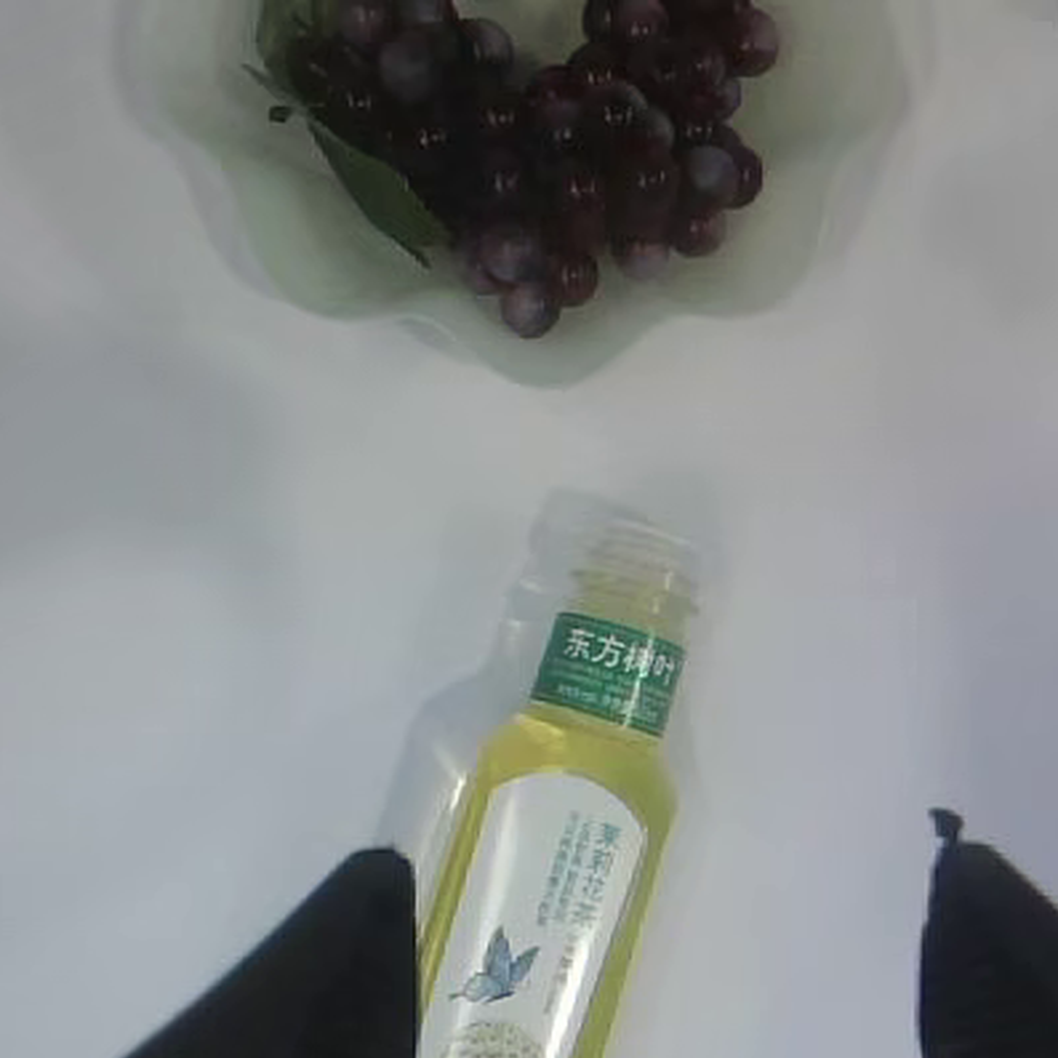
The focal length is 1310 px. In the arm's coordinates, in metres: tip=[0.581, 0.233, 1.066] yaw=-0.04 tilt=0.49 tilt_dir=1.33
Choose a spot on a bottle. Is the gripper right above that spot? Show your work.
Bottle: pixel (544, 886)
Spot straight below the gripper: (568, 813)
Offset right in the picture ≈ -0.006 m
Offset up in the picture ≈ -0.018 m
Picture right, in the arm's axes = (cos(yaw), sin(yaw)) = (cos(-0.04), sin(-0.04)) = (0.999, -0.040)
Picture up, in the arm's axes = (-sin(yaw), cos(yaw)) = (0.040, 0.999)
Move = offset right × picture right + offset up × picture up = -0.006 × (0.999, -0.040) + (-0.018) × (0.040, 0.999) = (-0.007, -0.018) m
Target = tip + move = (0.581, 0.233) + (-0.007, -0.018) = (0.574, 0.215) m
Length of the move = √((-0.007)² + (-0.018)²) = 0.019 m
Lined up (within 0.02 m)? 0.019 < 0.02, so yes
